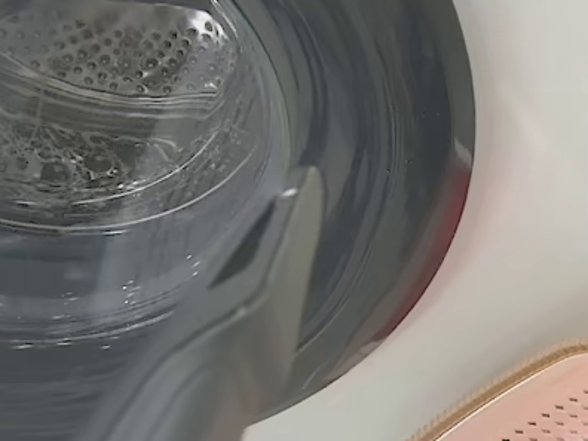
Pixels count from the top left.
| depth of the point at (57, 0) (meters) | 0.425 |
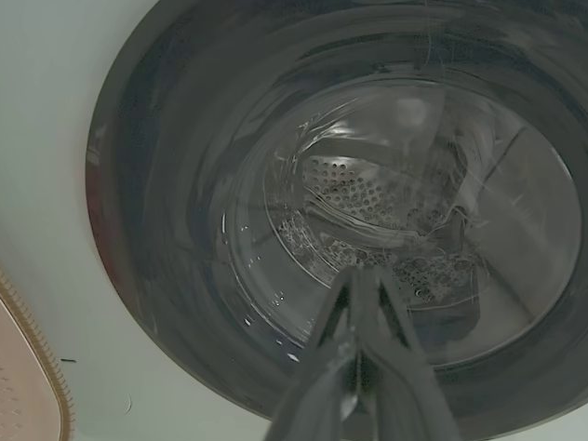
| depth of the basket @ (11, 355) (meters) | 0.442 |
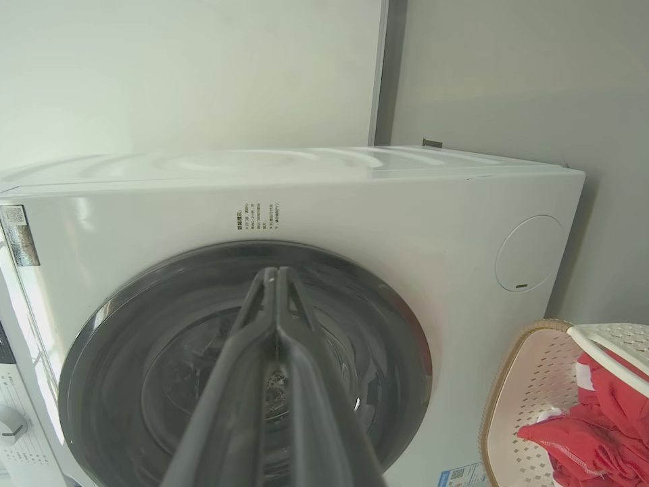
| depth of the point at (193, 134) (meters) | 0.858 |
